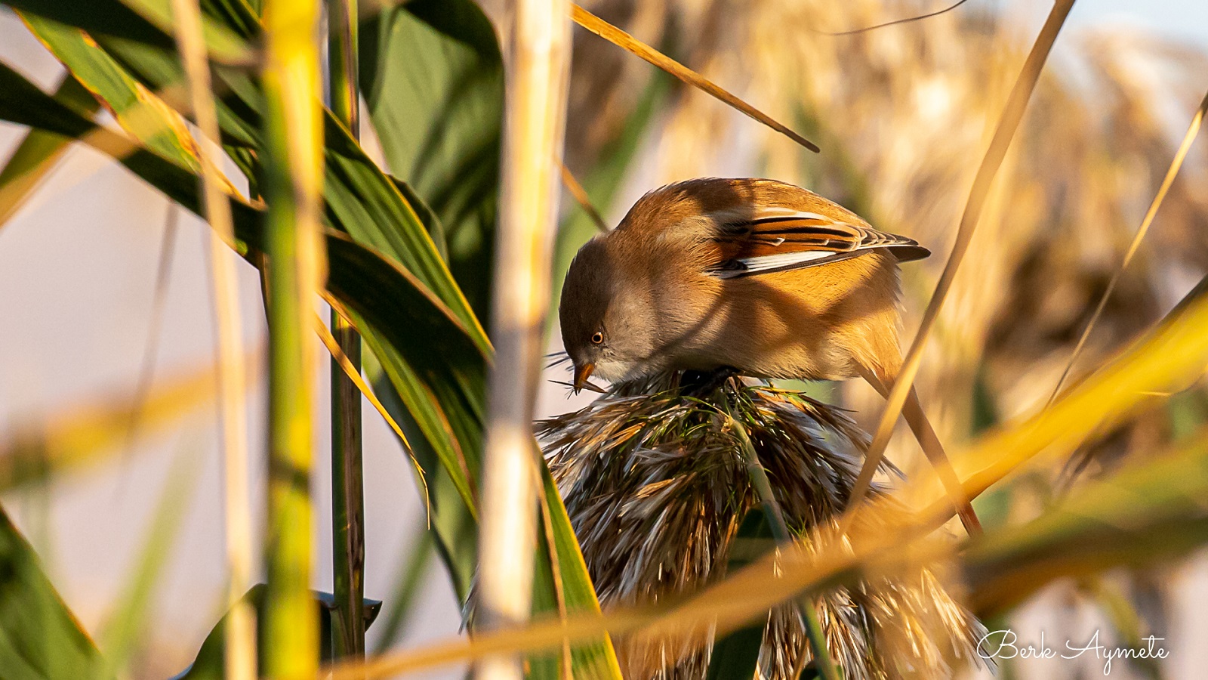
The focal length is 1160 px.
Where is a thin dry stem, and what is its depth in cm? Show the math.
Pixel: (370, 397)
Opposite edges: (317, 315), (430, 525)
Apparent size = √((430 − 317)² + (525 − 315)²) = 238 px
Physical size ≈ 5.3 cm
Distance from the camera = focal length × physical size ÷ apparent size = 1160 × 5.3 ÷ 238 = 25.8 cm
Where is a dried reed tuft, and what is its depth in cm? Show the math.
Pixel: (697, 509)
Opposite edges: (553, 418), (972, 662)
Apparent size = √((972 − 553)² + (662 − 418)²) = 485 px
Physical size ≈ 12.7 cm
Distance from the camera = focal length × physical size ÷ apparent size = 1160 × 12.7 ÷ 485 = 30.4 cm
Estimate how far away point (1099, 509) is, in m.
0.17
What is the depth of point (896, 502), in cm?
30.9
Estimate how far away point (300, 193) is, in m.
0.19
